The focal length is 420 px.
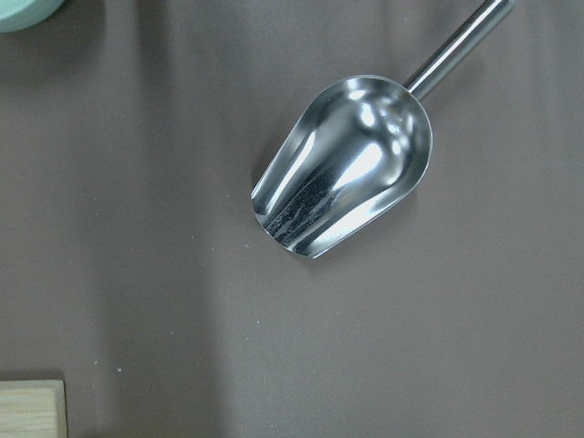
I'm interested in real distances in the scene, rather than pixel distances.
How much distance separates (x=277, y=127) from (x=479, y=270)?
20.5 cm

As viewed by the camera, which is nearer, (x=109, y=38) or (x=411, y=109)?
(x=411, y=109)

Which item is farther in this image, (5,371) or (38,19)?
(5,371)

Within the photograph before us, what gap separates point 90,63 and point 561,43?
0.386 m

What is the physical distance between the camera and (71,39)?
1.095 ft

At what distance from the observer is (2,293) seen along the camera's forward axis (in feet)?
1.101

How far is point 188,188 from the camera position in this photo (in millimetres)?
340

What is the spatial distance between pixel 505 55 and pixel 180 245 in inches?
12.17

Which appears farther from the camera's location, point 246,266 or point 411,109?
point 246,266

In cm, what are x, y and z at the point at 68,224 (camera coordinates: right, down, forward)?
(-17.9, 0.6, 33.7)

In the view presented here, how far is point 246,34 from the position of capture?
33.9 cm

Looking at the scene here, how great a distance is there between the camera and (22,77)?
333 mm

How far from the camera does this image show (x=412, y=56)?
0.346 m

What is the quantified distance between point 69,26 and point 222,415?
33.6 centimetres

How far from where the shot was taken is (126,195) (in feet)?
1.109

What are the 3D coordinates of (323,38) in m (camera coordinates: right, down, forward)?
(0.025, -0.145, 0.342)

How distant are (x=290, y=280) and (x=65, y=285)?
7.11 inches

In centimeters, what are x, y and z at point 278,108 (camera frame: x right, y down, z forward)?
(-1.2, -8.9, 34.2)

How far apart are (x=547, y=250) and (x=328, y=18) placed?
10.39 inches

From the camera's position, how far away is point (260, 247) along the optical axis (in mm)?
344

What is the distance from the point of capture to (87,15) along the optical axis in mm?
334
